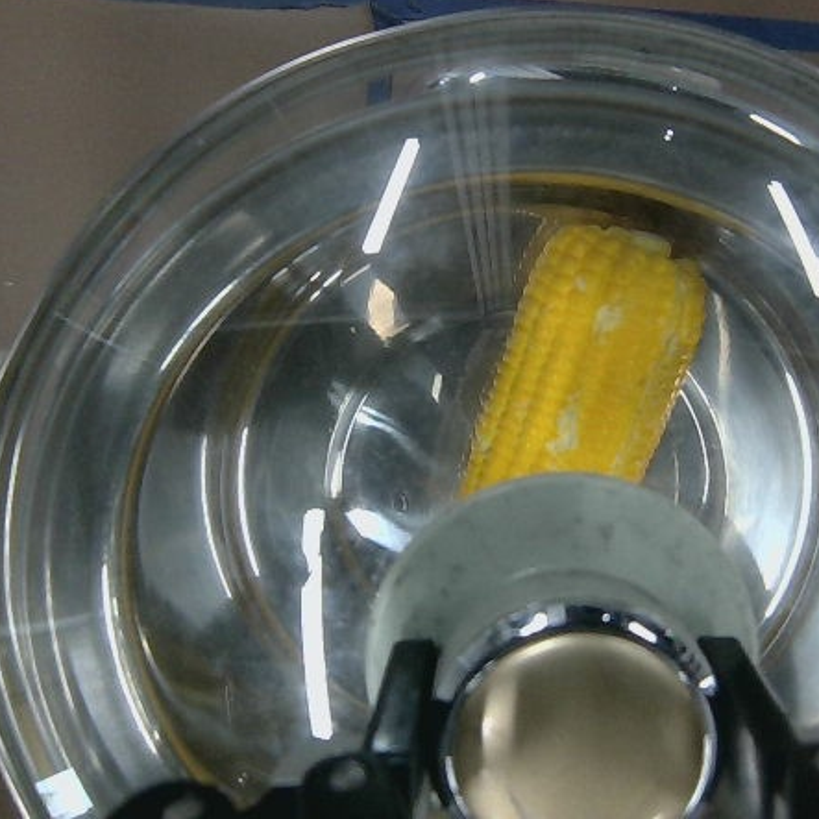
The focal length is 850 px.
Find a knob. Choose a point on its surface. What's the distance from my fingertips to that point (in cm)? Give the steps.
Where the fingertips would meet: pixel (566, 690), depth ≈ 16.0 cm
Knob: pixel (579, 718), depth ≈ 12.8 cm
Forward = object depth - fingertip depth = 12.8 - 16.0 = -3.2 cm
Right of the fingertips ≈ 0.0 cm
Down from the fingertips ≈ -0.8 cm
Distance = sqrt(forward^2 + right^2 + down^2) = sqrt((-3.2)^2 + 0.0^2 + (-0.8)^2) = 3.3 cm
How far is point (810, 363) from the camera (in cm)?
24.8
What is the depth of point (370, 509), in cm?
28.1
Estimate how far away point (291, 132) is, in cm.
18.3
